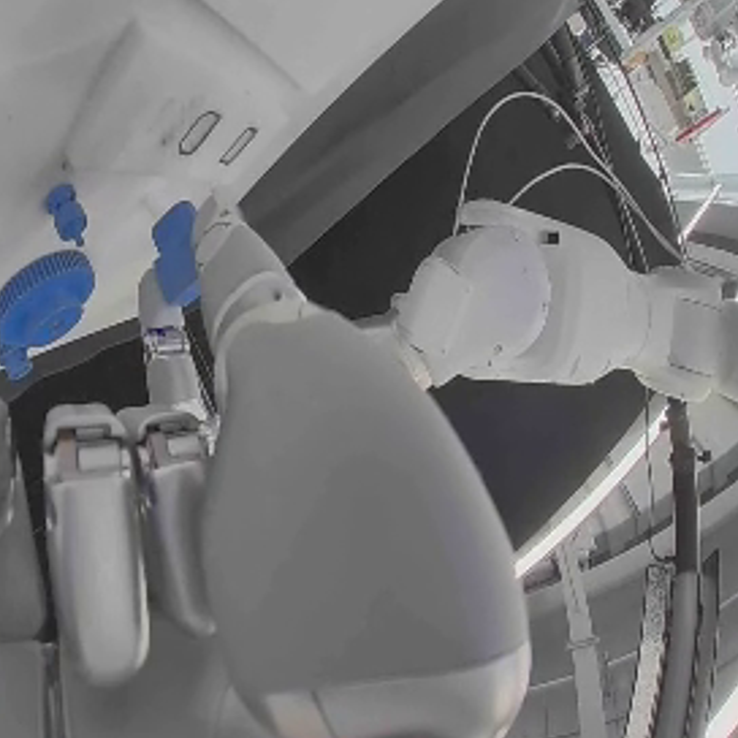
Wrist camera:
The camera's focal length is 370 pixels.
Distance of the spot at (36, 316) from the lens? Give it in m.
Looks like 0.128 m.
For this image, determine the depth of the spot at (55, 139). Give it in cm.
Its depth is about 8.5 cm.
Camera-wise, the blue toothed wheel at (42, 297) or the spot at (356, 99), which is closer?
The blue toothed wheel at (42, 297) is in front.
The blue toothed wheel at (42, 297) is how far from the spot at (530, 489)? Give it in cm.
Approximately 124.8 cm.
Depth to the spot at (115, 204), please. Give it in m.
The camera is 0.145 m from the spot at (115, 204).
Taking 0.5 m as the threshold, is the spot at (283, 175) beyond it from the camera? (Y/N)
N
